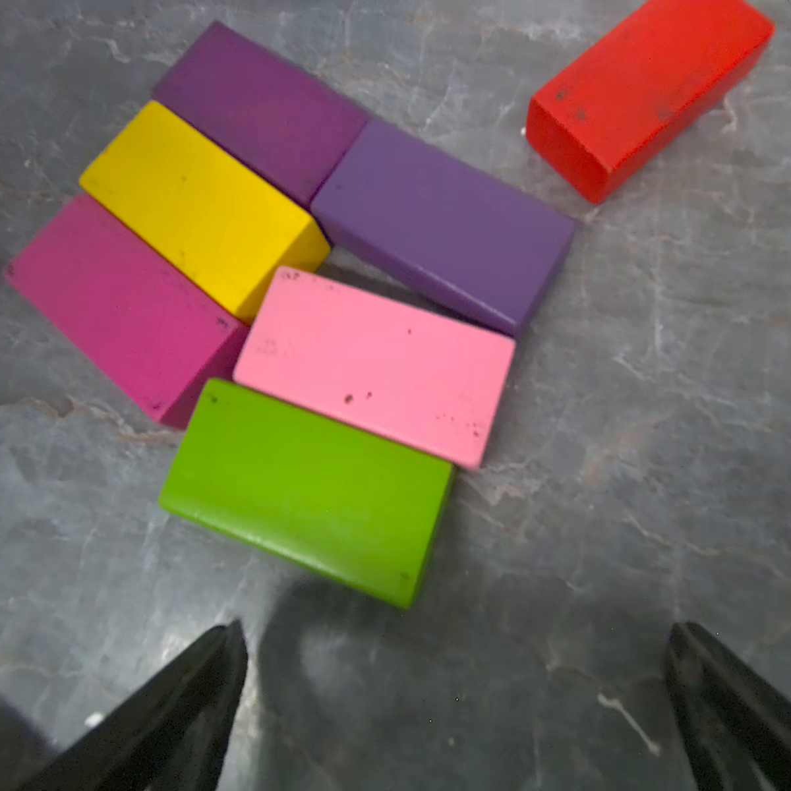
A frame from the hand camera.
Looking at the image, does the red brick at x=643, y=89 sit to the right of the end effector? Yes
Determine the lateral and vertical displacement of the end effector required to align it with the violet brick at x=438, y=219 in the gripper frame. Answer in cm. 0.5 to the left, then 7.5 up
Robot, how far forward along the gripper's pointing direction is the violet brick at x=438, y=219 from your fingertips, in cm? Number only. 5.1
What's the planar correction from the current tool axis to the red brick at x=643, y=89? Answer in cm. 4.7 to the right, then 10.2 up
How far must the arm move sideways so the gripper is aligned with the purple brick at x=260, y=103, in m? 0.054 to the left
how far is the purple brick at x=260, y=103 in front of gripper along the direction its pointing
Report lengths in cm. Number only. 7.7
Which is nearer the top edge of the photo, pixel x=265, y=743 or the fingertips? The fingertips
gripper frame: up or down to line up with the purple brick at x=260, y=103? up
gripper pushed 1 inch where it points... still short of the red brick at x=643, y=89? Yes
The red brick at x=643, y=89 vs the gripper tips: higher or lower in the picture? Higher
